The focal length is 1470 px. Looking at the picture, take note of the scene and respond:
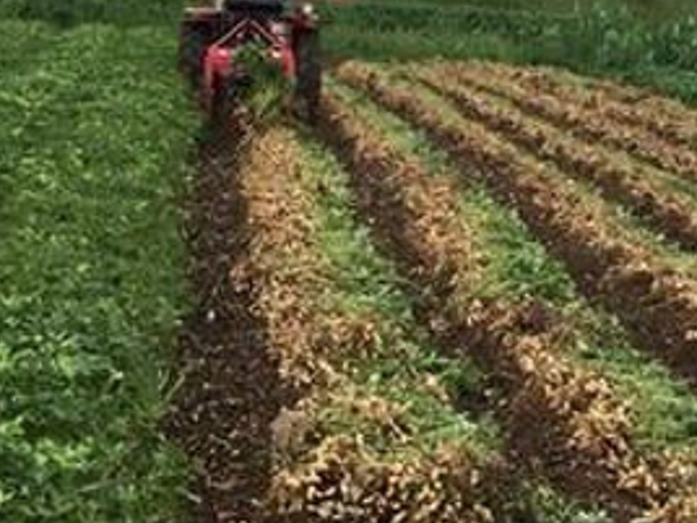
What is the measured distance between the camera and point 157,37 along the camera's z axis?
21.9 metres

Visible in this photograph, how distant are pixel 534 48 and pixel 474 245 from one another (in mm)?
18438

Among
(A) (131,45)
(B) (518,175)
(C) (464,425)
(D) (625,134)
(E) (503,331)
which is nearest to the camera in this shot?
(C) (464,425)

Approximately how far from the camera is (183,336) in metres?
7.55

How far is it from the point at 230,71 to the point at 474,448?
891cm

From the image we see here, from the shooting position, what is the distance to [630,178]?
477 inches

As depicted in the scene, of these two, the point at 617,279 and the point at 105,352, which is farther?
the point at 617,279

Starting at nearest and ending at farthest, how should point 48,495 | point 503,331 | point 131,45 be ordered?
point 48,495 < point 503,331 < point 131,45

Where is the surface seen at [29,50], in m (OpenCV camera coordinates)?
(-4.23, -2.80, 19.27)

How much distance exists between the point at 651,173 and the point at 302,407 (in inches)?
287

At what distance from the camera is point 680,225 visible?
10447 mm

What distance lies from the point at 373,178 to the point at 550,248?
2.44 m

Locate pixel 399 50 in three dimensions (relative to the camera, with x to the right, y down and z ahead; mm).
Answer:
(905, -3774, 26337)

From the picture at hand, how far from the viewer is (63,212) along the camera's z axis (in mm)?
8723

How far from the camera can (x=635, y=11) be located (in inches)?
1342

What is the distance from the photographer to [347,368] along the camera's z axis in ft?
21.5

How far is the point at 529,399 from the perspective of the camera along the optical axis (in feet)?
21.1

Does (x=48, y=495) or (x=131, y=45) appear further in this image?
(x=131, y=45)

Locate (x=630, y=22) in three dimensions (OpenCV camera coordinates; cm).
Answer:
(576, -490, 3033)

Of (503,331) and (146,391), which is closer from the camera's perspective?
(146,391)

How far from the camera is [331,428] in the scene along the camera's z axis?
5.78 m

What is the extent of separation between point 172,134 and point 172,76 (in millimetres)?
3696

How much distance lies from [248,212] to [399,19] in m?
21.0
